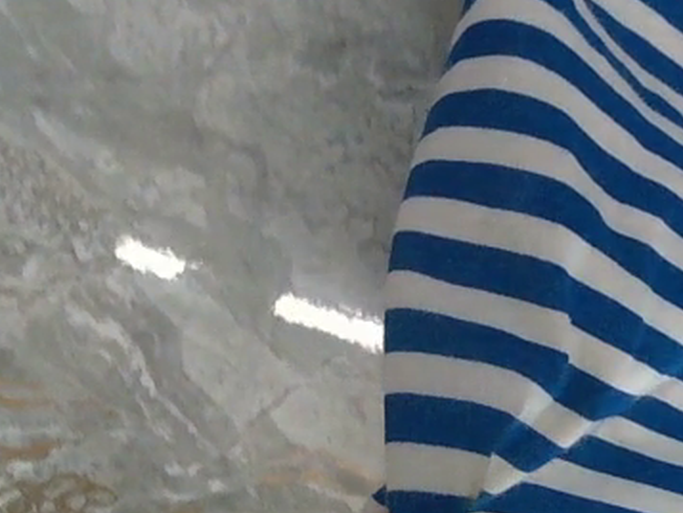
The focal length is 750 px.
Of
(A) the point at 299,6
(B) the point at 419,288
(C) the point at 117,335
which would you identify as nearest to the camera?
(B) the point at 419,288

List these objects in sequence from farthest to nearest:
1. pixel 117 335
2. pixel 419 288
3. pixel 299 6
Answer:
1. pixel 117 335
2. pixel 299 6
3. pixel 419 288

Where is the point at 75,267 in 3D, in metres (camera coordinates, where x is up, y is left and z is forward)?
(-0.002, 0.048, 0.144)

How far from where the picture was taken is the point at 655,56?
4.74 inches

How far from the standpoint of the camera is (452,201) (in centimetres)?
10.4

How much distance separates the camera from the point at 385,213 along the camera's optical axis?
13.7cm

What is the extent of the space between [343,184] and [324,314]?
2.6cm

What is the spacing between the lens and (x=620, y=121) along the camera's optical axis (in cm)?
11.9

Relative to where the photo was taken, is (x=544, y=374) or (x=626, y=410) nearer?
(x=544, y=374)

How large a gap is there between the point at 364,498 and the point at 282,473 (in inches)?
0.72

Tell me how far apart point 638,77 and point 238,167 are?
0.07 metres

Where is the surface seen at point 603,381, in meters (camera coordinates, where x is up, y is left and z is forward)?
(-0.022, -0.045, 0.124)

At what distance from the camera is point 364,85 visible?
0.425 ft

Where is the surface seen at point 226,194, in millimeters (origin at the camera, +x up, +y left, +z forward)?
(11, 20, 138)

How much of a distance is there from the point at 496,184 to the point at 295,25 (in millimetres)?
46

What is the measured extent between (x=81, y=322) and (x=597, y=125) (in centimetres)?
10.1

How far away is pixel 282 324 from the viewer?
0.479ft

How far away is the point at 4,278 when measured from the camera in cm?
14.5

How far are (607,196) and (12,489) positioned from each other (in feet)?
0.43

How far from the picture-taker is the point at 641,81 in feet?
0.40

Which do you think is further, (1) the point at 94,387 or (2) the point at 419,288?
(1) the point at 94,387

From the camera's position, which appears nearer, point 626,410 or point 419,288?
point 419,288

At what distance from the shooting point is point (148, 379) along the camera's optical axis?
151 mm
